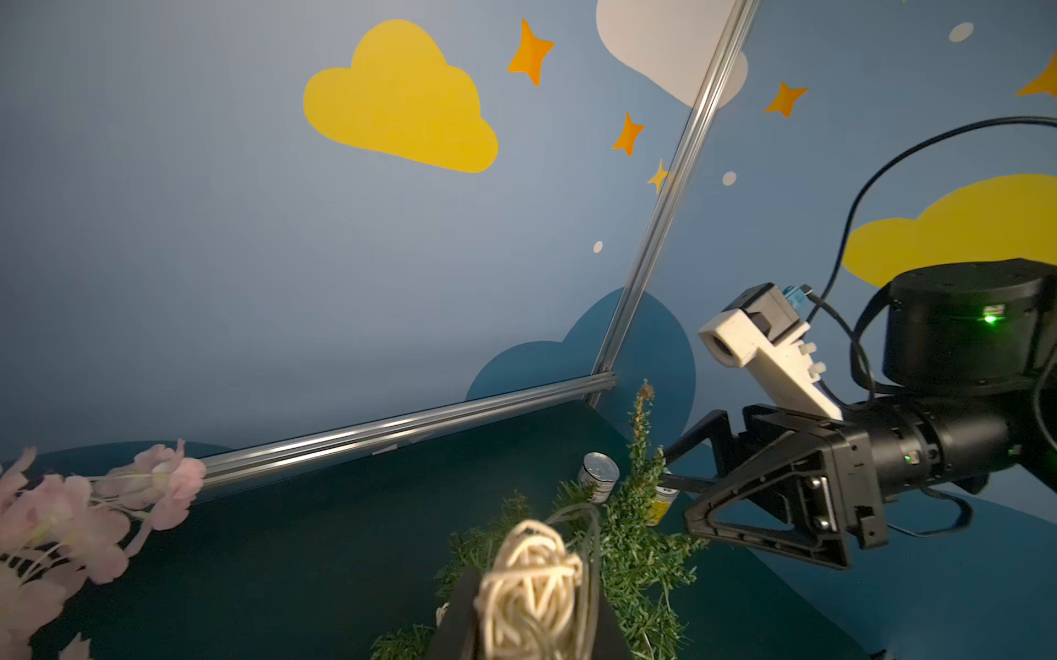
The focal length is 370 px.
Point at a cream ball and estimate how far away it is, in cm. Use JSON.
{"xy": [532, 589], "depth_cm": 8.1}
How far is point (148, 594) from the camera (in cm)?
42.4
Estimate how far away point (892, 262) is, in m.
0.562
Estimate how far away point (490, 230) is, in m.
0.612
